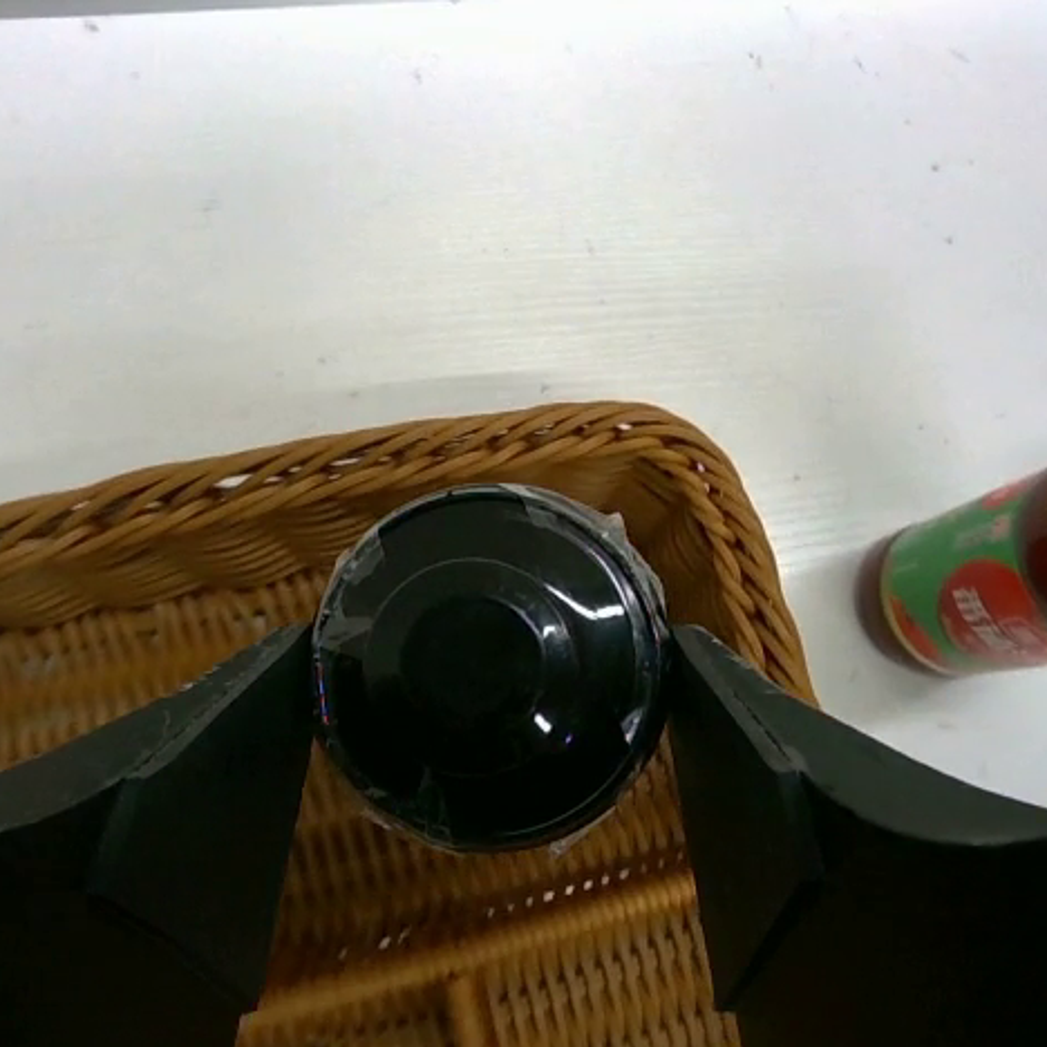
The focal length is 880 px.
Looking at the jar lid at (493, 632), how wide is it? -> approx. 5.3 cm
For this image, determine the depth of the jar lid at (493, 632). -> approx. 12.8 cm
